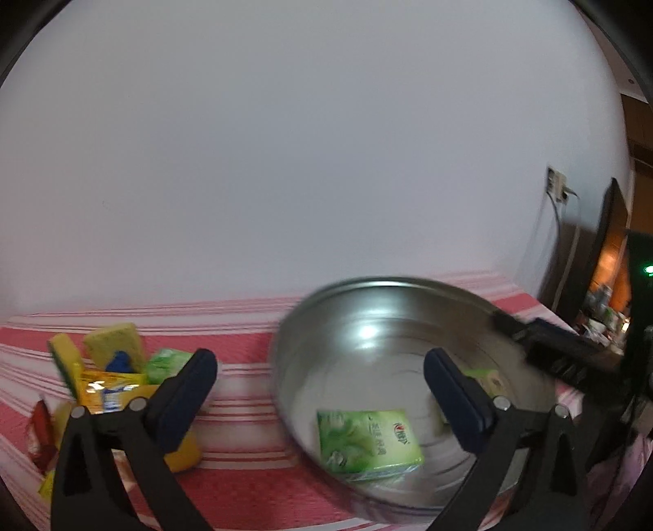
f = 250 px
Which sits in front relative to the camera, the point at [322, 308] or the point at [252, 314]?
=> the point at [322, 308]
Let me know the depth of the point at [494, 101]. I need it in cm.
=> approximately 31.0 cm
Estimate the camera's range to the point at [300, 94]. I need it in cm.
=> approximately 25.8 cm
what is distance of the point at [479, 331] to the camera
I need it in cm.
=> approximately 25.4 cm
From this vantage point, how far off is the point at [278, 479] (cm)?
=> approximately 14.2 cm
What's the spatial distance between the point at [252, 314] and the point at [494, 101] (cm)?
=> approximately 58.6 cm
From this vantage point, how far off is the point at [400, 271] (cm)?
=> approximately 43.1 cm
